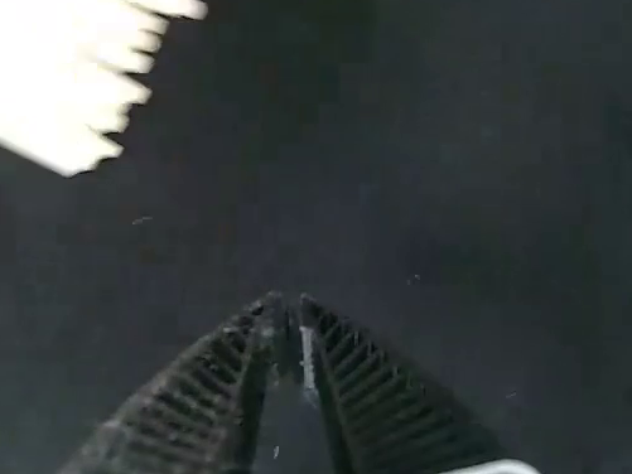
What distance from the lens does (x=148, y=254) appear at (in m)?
0.185

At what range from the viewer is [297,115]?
0.607 feet

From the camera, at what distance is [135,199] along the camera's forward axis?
18.2 centimetres

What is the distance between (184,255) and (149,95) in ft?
0.167

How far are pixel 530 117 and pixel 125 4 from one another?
13.6 centimetres

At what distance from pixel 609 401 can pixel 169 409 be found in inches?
7.65

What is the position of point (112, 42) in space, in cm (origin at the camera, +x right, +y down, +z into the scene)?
(-6.0, -5.8, 17.2)

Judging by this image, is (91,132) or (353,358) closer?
(353,358)

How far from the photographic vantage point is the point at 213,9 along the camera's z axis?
0.175 meters

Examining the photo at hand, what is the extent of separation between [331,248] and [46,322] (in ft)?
0.307

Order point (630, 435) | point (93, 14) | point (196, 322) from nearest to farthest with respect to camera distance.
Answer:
point (93, 14) → point (196, 322) → point (630, 435)

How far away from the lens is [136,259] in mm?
185

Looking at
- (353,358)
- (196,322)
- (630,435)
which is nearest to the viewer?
(353,358)

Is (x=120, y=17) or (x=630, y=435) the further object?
(x=630, y=435)

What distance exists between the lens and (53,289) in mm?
183

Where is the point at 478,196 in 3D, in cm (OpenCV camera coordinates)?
(5.7, -1.4, 20.0)

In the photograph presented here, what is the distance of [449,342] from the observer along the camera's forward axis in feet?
0.685

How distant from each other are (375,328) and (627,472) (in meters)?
0.128

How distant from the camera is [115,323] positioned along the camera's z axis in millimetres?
188

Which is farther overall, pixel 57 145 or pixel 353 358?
pixel 57 145

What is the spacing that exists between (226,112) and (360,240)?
0.200 feet

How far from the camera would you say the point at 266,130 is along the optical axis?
0.184 metres

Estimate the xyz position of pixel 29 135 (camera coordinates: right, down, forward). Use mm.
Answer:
(-85, -30, 173)
